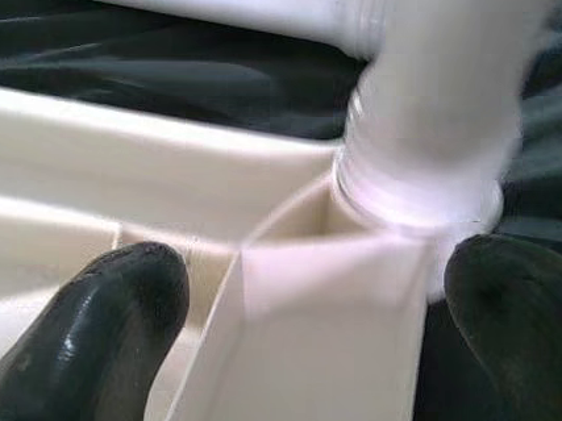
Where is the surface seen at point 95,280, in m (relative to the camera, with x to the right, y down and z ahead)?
(-0.026, 0.010, 0.075)

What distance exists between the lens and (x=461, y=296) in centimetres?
9.7

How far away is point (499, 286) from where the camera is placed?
0.276 ft

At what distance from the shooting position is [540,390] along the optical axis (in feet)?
0.238

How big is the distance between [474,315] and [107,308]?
0.201 ft

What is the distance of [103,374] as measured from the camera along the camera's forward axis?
0.206 feet

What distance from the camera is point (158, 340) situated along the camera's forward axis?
0.276 feet

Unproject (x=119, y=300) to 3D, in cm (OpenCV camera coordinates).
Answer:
(-2.2, 1.3, 7.3)

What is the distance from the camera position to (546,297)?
0.236 feet

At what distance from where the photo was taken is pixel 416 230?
0.628ft

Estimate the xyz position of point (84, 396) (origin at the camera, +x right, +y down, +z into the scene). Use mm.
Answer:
(-22, 21, 58)

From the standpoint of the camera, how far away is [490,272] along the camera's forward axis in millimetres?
87

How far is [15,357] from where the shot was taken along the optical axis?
63 millimetres
